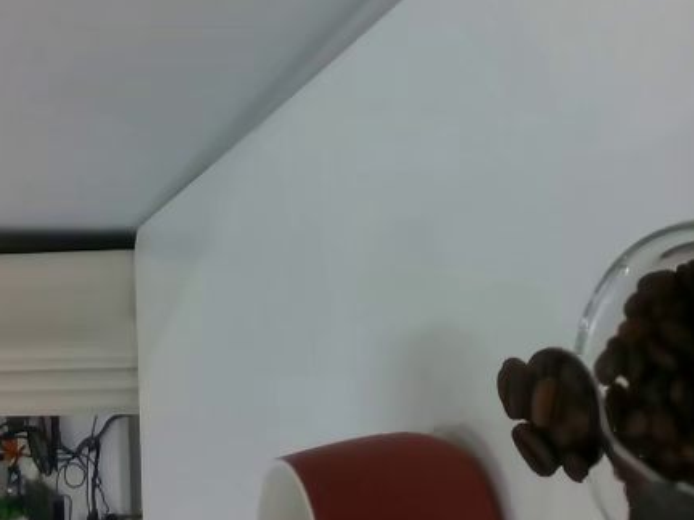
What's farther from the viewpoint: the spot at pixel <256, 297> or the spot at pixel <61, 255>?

spot at pixel <61, 255>

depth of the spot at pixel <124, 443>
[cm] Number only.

136.3

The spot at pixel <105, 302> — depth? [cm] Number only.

98.8

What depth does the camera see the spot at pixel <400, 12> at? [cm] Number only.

49.5

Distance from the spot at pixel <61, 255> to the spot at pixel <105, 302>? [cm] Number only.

6.3

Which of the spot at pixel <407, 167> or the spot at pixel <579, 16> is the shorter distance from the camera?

spot at pixel <579, 16>

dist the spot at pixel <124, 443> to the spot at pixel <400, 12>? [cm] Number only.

100.6

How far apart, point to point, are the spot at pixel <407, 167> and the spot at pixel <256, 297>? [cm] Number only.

21.9

